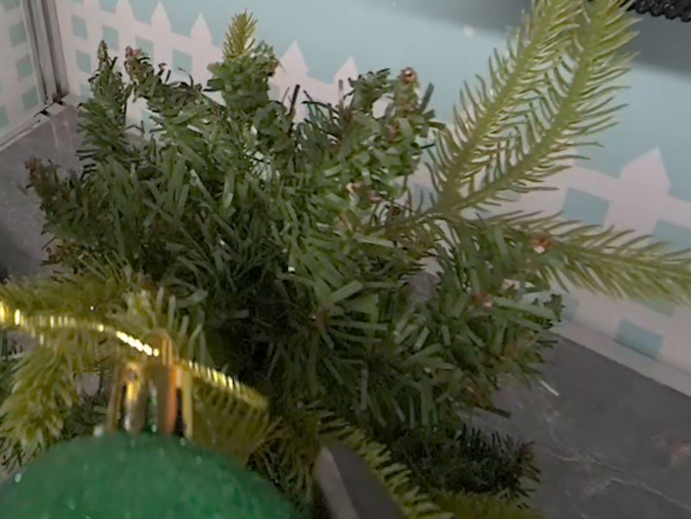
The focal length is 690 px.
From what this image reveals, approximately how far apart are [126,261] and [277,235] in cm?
4.7

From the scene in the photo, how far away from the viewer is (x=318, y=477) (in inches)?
3.75

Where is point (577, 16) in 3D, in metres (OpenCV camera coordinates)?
(0.074, -0.077, 0.254)

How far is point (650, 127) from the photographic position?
1.944 feet

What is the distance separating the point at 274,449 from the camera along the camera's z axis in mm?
210

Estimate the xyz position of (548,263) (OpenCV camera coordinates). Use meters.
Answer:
(0.051, -0.002, 0.217)

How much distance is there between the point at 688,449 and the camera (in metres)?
0.62

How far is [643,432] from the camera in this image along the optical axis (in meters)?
0.62

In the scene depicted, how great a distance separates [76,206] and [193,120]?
61 millimetres

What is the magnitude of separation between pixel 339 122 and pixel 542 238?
0.06m

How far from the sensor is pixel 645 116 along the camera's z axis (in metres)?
0.59

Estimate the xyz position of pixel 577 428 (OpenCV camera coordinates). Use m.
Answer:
(0.155, 0.107, 0.619)

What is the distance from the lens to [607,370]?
0.66 metres

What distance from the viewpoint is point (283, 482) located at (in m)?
0.20

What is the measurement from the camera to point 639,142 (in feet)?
1.98
